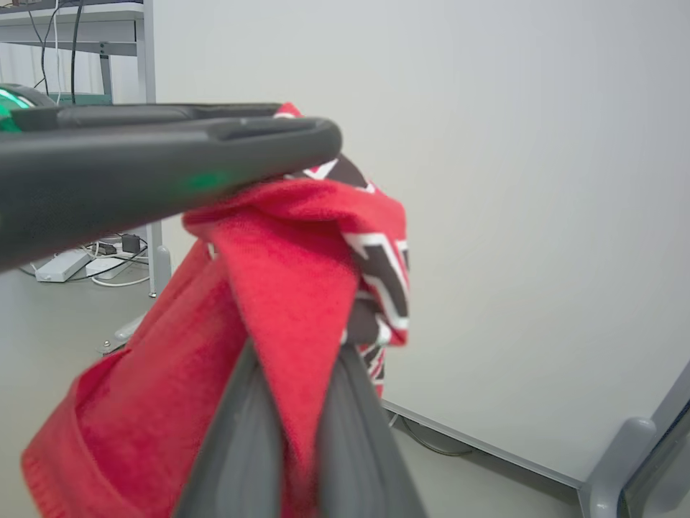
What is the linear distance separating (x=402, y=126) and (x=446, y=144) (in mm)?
70

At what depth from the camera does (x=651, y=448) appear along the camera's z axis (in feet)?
1.845

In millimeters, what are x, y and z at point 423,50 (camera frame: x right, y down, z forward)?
(107, -286, 488)

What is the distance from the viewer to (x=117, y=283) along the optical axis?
105.7 centimetres

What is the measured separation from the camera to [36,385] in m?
0.658

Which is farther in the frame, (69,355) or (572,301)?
(69,355)

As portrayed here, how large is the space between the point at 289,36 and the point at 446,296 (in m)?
0.487

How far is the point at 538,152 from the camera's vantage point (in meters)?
0.483

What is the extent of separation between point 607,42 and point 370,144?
0.304 m

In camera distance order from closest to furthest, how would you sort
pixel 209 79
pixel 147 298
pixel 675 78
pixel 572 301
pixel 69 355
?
1. pixel 675 78
2. pixel 572 301
3. pixel 209 79
4. pixel 69 355
5. pixel 147 298

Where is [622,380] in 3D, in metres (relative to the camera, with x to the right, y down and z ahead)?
(0.400, 0.177, 0.542)

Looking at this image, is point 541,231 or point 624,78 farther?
point 541,231

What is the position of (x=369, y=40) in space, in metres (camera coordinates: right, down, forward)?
(0.034, -0.315, 0.506)

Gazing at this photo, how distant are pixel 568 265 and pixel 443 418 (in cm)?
34.8

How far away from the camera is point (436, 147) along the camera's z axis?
524 mm

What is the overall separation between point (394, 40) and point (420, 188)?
212mm

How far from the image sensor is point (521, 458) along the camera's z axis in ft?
2.110

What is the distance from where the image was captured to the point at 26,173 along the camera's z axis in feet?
0.183

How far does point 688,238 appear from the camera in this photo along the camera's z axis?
458mm

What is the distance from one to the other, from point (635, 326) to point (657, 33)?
14.28 inches

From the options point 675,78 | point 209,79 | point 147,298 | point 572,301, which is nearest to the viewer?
point 675,78

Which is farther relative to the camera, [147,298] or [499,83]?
[147,298]

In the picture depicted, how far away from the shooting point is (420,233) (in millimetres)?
573
